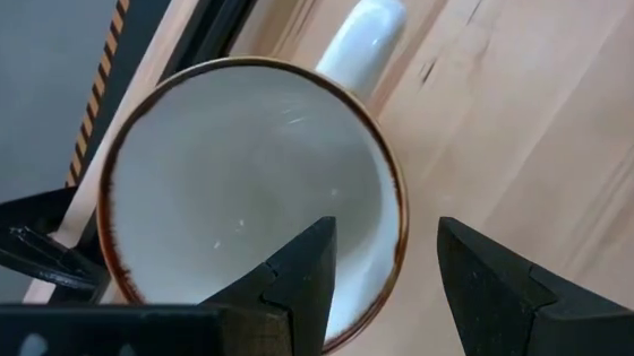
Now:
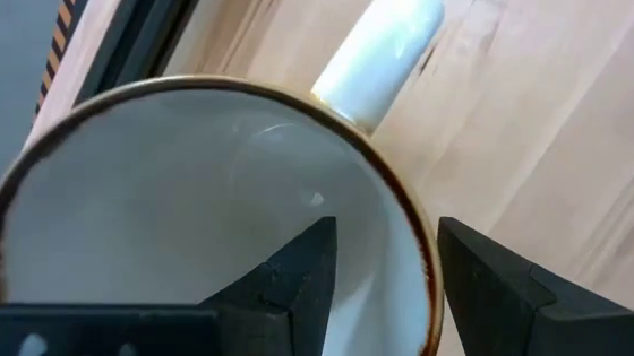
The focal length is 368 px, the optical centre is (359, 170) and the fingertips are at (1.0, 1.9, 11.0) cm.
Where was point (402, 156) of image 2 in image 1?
[409, 154]
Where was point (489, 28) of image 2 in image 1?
[481, 46]
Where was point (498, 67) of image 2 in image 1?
[490, 77]
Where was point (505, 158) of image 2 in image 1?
[498, 156]
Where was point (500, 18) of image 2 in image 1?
[490, 38]
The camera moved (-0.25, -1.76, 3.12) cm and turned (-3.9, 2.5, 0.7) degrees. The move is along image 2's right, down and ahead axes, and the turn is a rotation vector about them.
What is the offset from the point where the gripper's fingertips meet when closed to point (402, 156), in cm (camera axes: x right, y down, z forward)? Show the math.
In image 1: (409, 154)
Lens distortion: small
Without the rotation = (409, 154) rotated by (3.9, -2.5, -0.7) degrees = (393, 128)
Parallax in y = 128 - 156 = -28 px
Pixels from centre = 128 - 170 = -42 px
Depth = (focal length * move down - pixels from centre * move ahead) / parallax = (368 * (-1.76) - (-42) * 3.12) / (-28) = (-647.68 - (-131.04)) / (-28) = -516.64 / (-28) = 18.5 cm
Right of the camera = (x - centre x) * depth / focal length = (402 - 359) * 18.5 / 368 = 2.2 cm
Down from the camera = (y - centre y) * depth / focal length = (156 - 170) * 18.5 / 368 = -0.7 cm
Offset = (right, down, depth) - fingertips = (2.2, -0.7, 18.5) - (1.0, 1.9, 11.0) = (1.2, -2.6, 7.5) cm
Is that point where the fingertips would close? no
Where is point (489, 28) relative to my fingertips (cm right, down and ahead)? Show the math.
In image 1: (481, 46)
Lens distortion: small
Without the rotation = (481, 46) rotated by (3.9, -2.5, -0.7) degrees = (465, 18)
Parallax in x = 465 - 489 = -24 px
Pixels from centre = 465 - 359 = 106 px
Depth = (focal length * move right - pixels from centre * move ahead) / parallax = (368 * (-0.25) - 106 * 3.12) / (-24) = (-92 - 330.72) / (-24) = -422.72 / (-24) = 17.6 cm
Right of the camera = (x - centre x) * depth / focal length = (489 - 359) * 17.6 / 368 = 6.2 cm
Down from the camera = (y - centre y) * depth / focal length = (28 - 170) * 17.6 / 368 = -6.8 cm
Offset = (right, down, depth) - fingertips = (6.2, -6.8, 17.6) - (1.0, 1.9, 11.0) = (5.2, -8.7, 6.6) cm
Is that point where the fingertips would close? no
